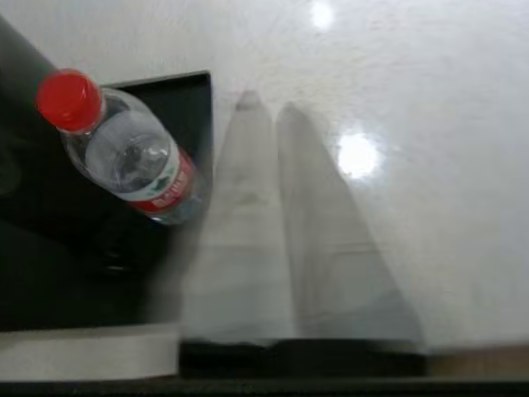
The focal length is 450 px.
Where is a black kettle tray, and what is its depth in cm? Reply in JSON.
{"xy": [50, 285], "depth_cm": 42.4}
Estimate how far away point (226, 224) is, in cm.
41.3
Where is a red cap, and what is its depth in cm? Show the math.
Location: (68, 95)
Edges: (47, 78), (93, 124)
Span in pixels = √((93 - 47)² + (124 - 78)²) = 65 px
True span ≈ 3.5 cm
Depth = focal length × true span / span in pixels = 450 × 3.5 / 65 = 24.2 cm
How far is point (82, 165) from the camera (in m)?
0.295
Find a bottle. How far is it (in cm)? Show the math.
Location: (124, 152)
Edges: (86, 177), (155, 117)
Span in pixels = √((155 - 86)² + (177 - 117)²) = 91 px
True span ≈ 6.2 cm
Depth = focal length × true span / span in pixels = 450 × 6.2 / 91 = 30.7 cm
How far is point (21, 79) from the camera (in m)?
0.290
